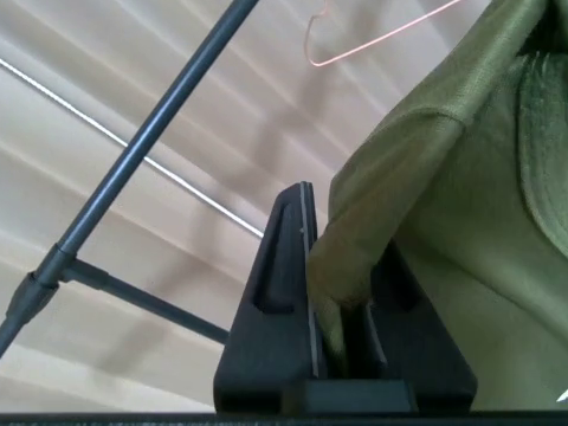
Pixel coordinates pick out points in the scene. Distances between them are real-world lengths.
pixel 104,70 → pixel 174,286 length:
37.1 cm
farther target (pixel 104,70, pixel 382,43):
Pixel 382,43
spatial distance pixel 207,157 to pixel 0,52:
30.4 cm
farther object (pixel 0,52 | pixel 174,286):
Pixel 174,286
pixel 382,43 to pixel 191,144 dist:
42.6 cm
